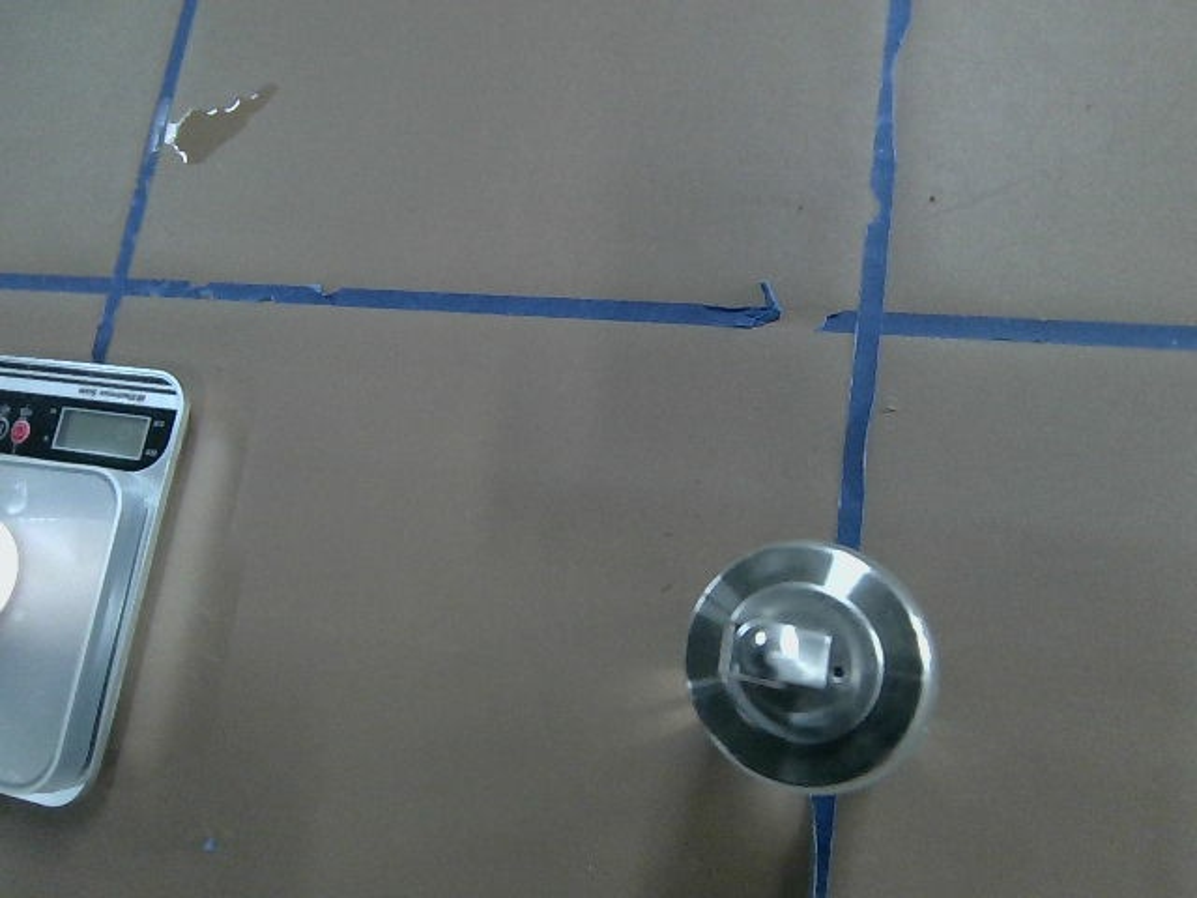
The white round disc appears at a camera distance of 40.0 cm.
